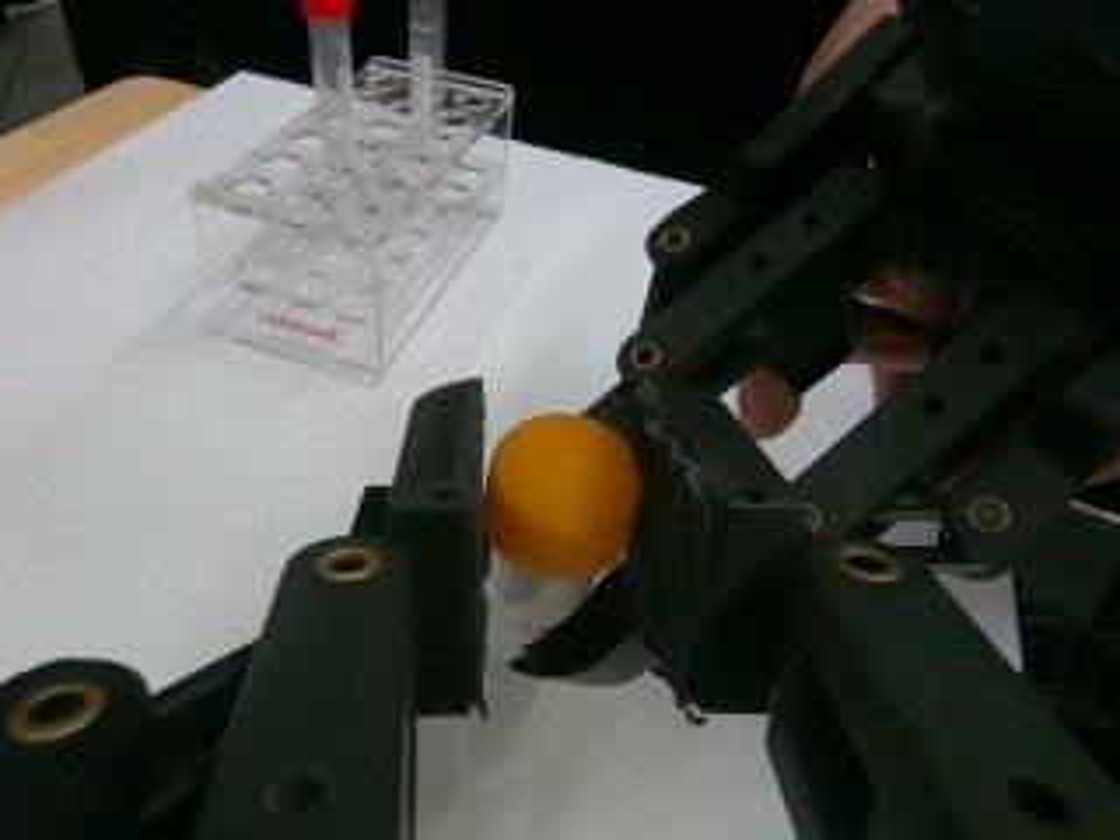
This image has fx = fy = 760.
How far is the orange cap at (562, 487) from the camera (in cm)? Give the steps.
Actual size ≈ 1.9 cm
Edge pixels: (542, 576), (578, 419)
Apparent size = √((578 − 542)² + (576 − 419)²) = 161 px
Depth = focal length × actual size ÷ apparent size = 760 × 1.9 ÷ 161 = 9.0 cm
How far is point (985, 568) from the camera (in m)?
0.099
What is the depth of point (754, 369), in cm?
13.7
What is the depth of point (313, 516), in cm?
27.7
